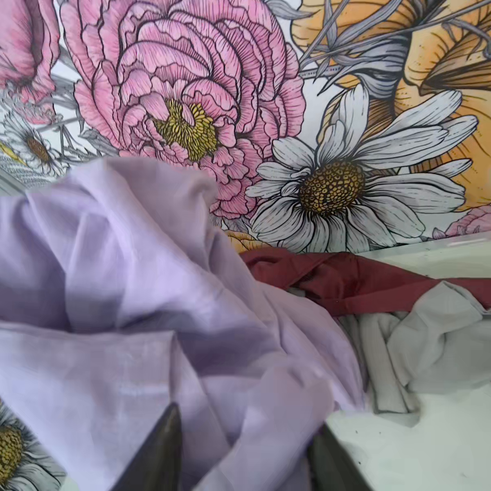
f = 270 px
Increasing the gripper's distance from the lilac cloth at (x=101, y=302) requires a lateral move to the right.
Increasing the gripper's distance from the maroon cloth at (x=355, y=285) requires a lateral move to the left.
the maroon cloth at (x=355, y=285) is the destination; in depth from the camera, the lilac cloth at (x=101, y=302) goes farther
